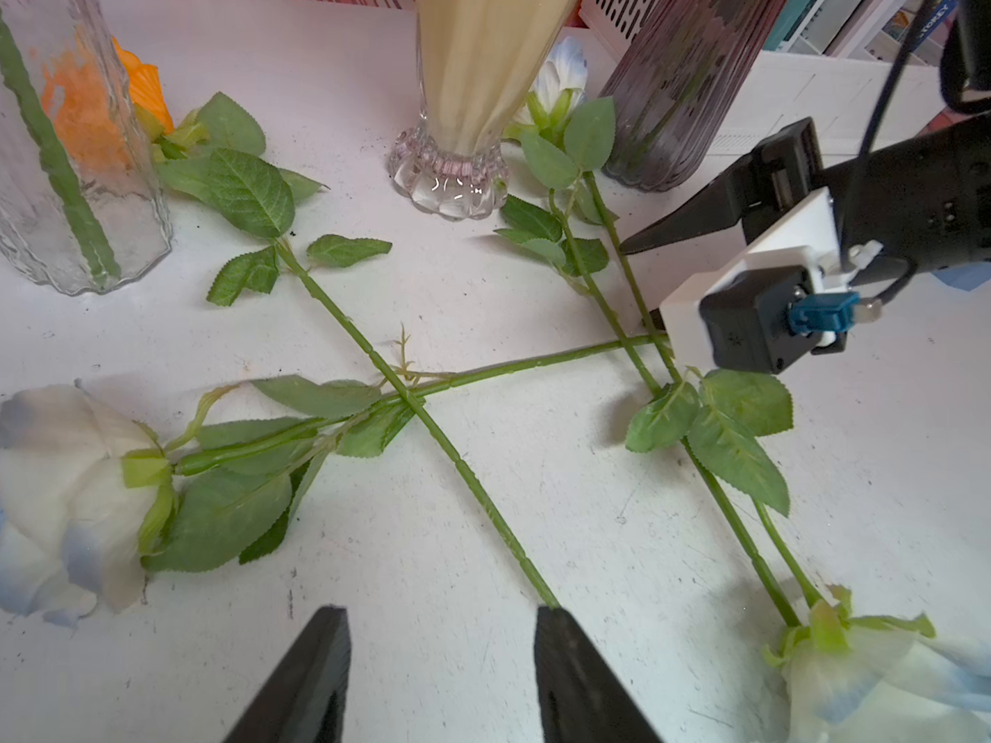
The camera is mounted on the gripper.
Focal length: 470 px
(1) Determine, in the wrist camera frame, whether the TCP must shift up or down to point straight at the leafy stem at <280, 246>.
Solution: In image space, the end effector points at the leafy stem at <280, 246> after moving up.
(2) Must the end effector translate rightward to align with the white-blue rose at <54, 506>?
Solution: no
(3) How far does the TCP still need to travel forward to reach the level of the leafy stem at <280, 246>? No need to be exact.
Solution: The leafy stem at <280, 246> lies ahead of the gripper tips, along the gripper axis, by 210 mm.
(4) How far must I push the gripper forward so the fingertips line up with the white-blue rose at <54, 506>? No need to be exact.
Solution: Projected onto the approach axis, the distance from the fingertips to the white-blue rose at <54, 506> comes to 46 mm.
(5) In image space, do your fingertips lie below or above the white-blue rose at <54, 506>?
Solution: In the shot, the fingertips are below the white-blue rose at <54, 506>.
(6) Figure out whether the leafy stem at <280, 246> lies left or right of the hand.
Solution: Horizontally, the leafy stem at <280, 246> is offset from the gripper to the left.
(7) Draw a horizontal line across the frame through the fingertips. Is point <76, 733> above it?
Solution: No.
